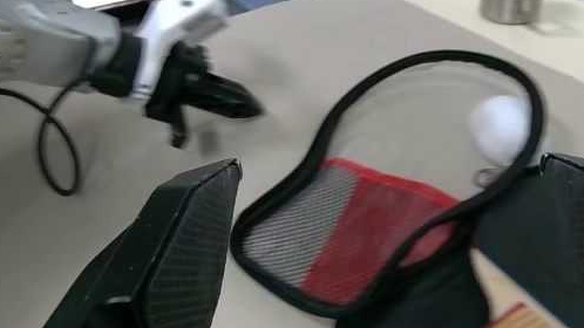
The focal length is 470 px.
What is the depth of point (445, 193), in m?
0.311
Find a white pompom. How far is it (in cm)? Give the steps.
Position in the image: (501, 121)
Endpoints: (480, 148), (525, 103)
Span in the image = sqrt((525 - 480)**2 + (148 - 103)**2) = 64 px
Real span ~ 5.1 cm
Depth = focal length * real span / span in the image = 470 * 5.1 / 64 = 37.5 cm
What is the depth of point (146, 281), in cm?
6.1
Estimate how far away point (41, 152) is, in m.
0.398
